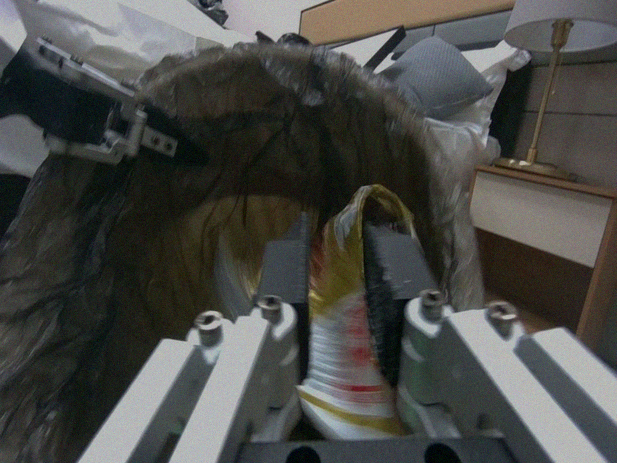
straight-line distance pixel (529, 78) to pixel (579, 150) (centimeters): 27.1
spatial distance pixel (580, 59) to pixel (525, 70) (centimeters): 16.3
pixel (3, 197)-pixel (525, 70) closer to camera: pixel (3, 197)
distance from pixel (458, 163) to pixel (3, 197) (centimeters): 110.6
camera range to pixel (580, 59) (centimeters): 103.4
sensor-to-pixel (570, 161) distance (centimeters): 105.3
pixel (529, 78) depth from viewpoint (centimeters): 116.0
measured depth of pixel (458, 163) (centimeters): 102.3
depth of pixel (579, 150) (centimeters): 103.3
